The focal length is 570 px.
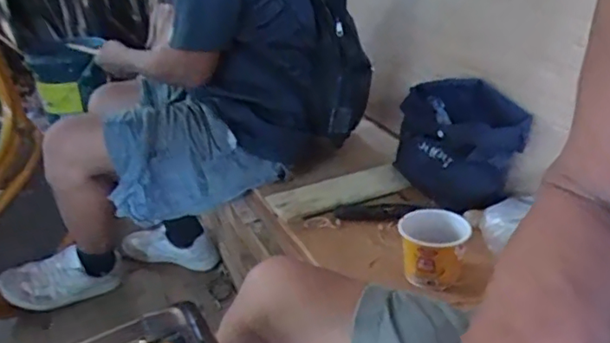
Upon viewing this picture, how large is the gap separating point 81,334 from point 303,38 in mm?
794

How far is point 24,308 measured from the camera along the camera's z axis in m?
1.209

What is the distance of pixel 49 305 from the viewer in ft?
3.979

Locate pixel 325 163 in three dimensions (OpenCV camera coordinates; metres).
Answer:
(0.040, -0.016, 1.127)

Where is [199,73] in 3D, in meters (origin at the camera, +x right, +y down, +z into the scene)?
(-0.188, -0.176, 1.026)

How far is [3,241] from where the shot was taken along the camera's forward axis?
116.9cm

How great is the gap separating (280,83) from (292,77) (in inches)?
1.05

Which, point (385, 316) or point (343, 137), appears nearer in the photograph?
point (385, 316)

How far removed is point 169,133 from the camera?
101.3 centimetres

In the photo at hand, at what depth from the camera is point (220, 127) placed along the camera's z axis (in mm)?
1007

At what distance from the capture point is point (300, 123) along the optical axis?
108.3 centimetres

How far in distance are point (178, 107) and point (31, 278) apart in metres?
0.507

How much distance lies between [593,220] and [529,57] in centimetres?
70.7

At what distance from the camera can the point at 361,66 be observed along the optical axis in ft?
3.719

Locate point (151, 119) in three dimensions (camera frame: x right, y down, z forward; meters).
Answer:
(-0.269, -0.092, 1.002)

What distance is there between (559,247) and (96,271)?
111.1 centimetres

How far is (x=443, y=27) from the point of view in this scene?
106.4cm

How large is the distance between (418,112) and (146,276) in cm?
72.3

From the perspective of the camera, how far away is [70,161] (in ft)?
3.372

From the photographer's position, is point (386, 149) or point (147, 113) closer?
point (147, 113)

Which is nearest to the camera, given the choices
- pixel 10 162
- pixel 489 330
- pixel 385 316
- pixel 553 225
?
pixel 489 330

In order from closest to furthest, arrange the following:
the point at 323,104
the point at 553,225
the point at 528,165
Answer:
the point at 553,225 → the point at 528,165 → the point at 323,104

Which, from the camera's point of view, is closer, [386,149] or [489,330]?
[489,330]
